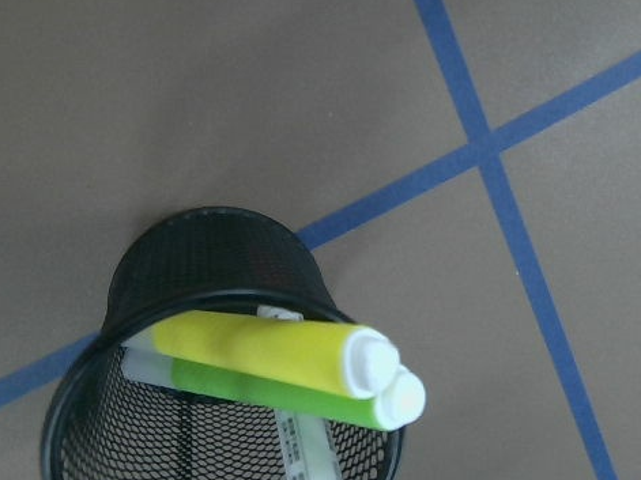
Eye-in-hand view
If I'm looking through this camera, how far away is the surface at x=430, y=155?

The surface at x=430, y=155 sits about 24.8 cm away.

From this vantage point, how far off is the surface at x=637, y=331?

29.0 cm or so.

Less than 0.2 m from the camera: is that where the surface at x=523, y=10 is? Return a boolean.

false

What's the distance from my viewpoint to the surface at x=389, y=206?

Roughly 25.1 cm from the viewpoint.

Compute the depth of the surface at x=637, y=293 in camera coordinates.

Maybe 28.5 cm.

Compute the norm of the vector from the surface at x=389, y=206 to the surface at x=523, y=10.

I get 9.0 cm.

